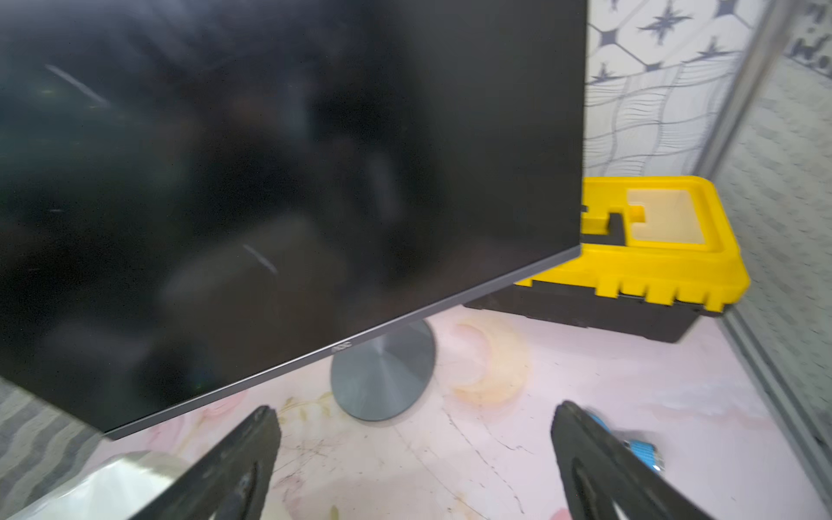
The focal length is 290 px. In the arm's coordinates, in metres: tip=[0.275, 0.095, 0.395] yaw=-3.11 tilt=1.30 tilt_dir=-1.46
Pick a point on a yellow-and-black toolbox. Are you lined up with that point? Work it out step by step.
Yellow-and-black toolbox: at (652, 251)
Going straight down, the gripper lands: below the picture
Gap right in the picture ~ 0.236 m
Gap up in the picture ~ 0.218 m
Picture right, in the arm's axes = (cos(yaw), sin(yaw)) = (cos(-3.11), sin(-3.11)) = (-1.000, -0.032)
Picture up, in the arm's axes = (-sin(yaw), cos(yaw)) = (0.032, -1.000)
Move = gap right * picture right + gap up * picture up = 0.236 * (-1.000, -0.032) + 0.218 * (0.032, -1.000) = (-0.229, -0.226) m
Target = tip + move = (0.275, 0.095) + (-0.229, -0.226) = (0.046, -0.131) m
Length of the move = sqrt((-0.229)**2 + (-0.226)**2) = 0.322 m
Lined up (within 0.02 m)? 0.322 >= 0.02, so no
